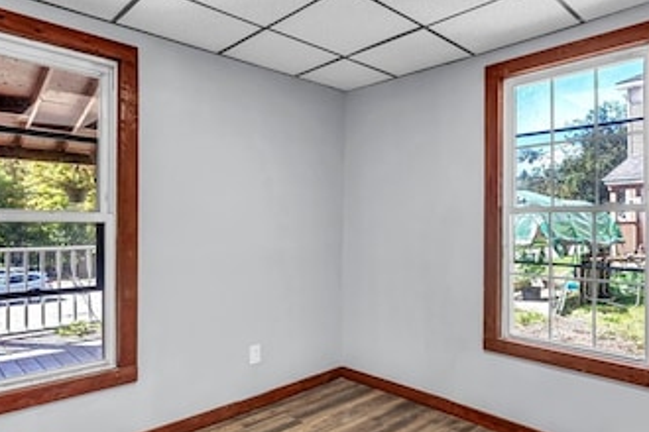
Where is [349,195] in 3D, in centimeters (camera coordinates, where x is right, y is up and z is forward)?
(23, 17, 397)

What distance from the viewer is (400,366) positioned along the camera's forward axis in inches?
137

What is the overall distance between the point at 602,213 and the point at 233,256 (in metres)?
2.32

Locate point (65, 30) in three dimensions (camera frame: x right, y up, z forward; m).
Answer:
(-1.36, 0.98, 2.59)

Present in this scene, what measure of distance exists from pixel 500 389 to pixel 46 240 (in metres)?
3.15

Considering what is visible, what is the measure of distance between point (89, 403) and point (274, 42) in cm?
233

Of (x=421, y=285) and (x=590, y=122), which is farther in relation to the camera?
(x=421, y=285)

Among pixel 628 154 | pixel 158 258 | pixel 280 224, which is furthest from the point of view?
pixel 280 224

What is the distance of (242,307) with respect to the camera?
10.8 feet

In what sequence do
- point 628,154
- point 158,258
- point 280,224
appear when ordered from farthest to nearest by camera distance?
point 280,224 > point 158,258 > point 628,154

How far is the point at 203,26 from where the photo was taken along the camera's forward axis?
274 centimetres

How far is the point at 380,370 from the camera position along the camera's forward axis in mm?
3629

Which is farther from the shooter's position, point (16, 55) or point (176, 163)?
point (176, 163)

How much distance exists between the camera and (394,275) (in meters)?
3.58

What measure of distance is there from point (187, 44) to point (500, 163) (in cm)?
211

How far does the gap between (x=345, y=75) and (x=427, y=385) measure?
93.5 inches

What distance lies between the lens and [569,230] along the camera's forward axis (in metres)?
2.69

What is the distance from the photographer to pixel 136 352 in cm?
277

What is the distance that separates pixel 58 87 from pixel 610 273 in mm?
3337

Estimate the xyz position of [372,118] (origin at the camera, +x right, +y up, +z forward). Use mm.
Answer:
(405, 782, 3774)

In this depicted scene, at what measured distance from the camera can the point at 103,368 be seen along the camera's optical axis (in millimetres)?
2711

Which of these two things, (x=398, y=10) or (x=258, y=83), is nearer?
(x=398, y=10)

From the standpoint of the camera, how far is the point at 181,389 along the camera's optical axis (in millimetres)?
2965
